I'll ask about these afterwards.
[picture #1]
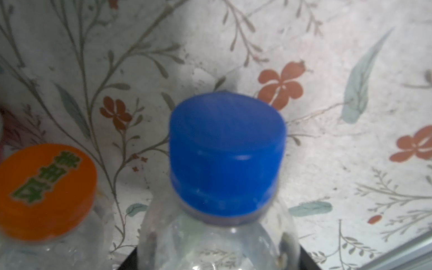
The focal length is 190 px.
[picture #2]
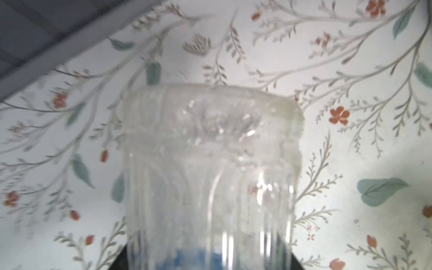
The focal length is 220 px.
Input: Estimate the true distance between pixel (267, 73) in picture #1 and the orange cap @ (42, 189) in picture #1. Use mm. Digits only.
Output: 87
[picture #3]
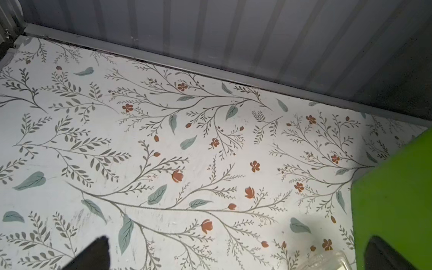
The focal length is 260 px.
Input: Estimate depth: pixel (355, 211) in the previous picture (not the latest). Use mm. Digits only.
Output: 166
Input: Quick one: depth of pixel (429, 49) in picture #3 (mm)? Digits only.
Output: 391
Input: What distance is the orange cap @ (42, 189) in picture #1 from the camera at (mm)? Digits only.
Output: 64
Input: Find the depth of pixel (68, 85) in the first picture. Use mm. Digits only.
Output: 84
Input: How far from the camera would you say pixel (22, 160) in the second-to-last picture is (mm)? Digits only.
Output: 197
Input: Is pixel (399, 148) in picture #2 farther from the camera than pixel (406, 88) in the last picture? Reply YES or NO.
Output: NO
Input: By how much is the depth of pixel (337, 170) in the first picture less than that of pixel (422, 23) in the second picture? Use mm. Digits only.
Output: 86
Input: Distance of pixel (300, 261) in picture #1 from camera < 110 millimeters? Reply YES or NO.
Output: YES
